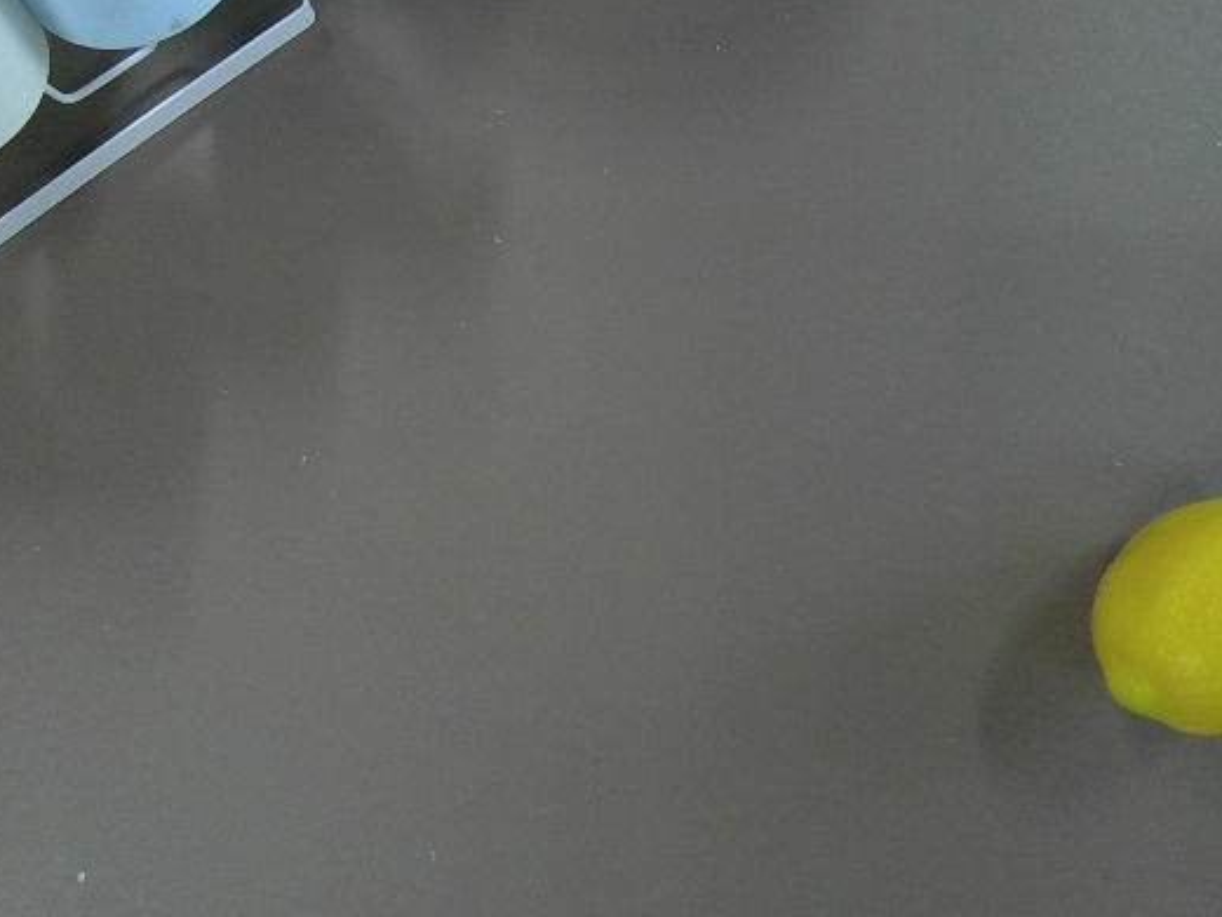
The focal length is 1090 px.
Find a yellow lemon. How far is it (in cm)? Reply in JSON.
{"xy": [1197, 600], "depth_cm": 35.9}
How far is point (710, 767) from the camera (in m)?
0.394
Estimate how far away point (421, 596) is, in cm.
40.2
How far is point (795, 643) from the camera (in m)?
0.401
